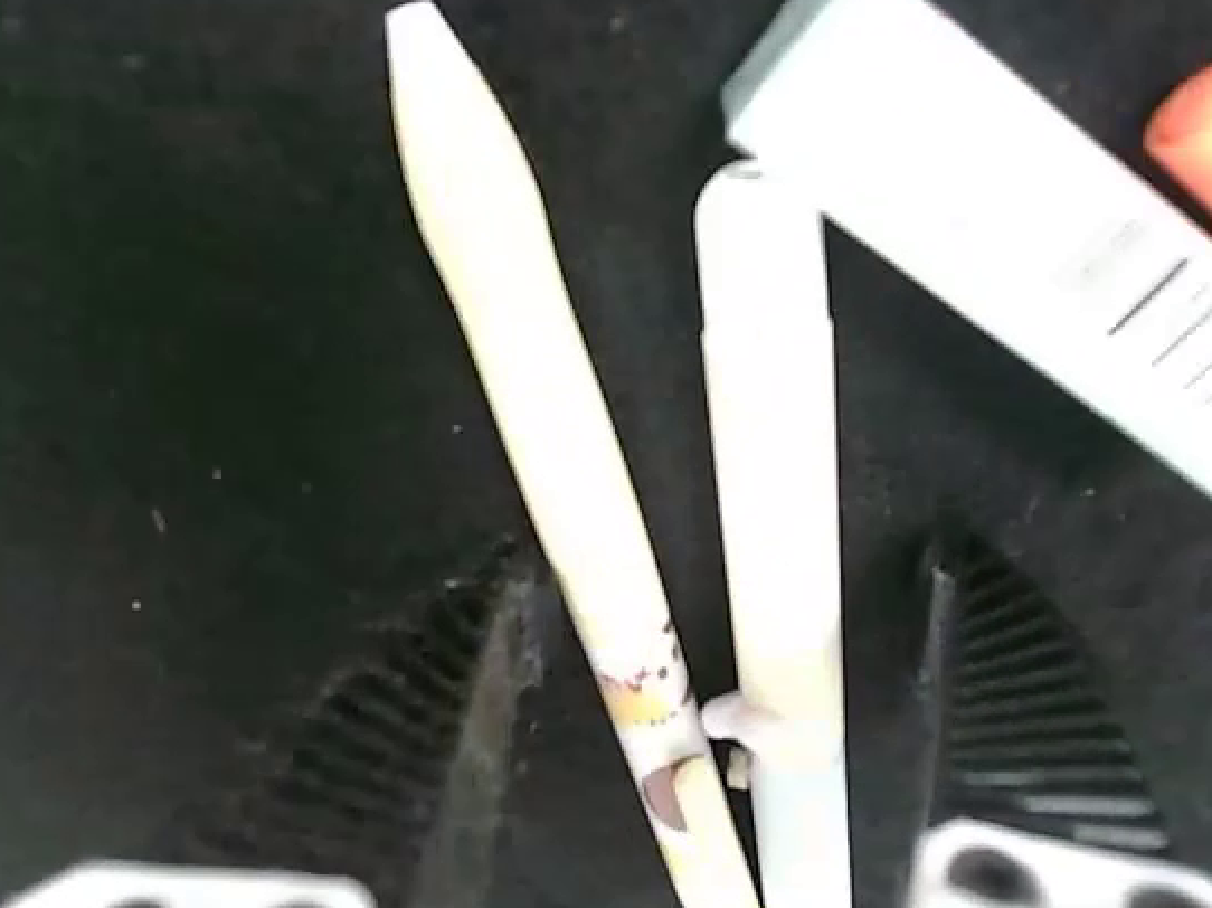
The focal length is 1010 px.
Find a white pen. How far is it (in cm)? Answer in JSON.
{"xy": [768, 412], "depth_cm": 10.1}
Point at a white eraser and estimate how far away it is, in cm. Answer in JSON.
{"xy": [1054, 233], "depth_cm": 9.1}
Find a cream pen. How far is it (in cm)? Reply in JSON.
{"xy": [535, 401], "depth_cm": 10.3}
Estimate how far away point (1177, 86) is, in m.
0.09
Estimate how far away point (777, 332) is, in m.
0.10
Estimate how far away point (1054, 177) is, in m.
0.09
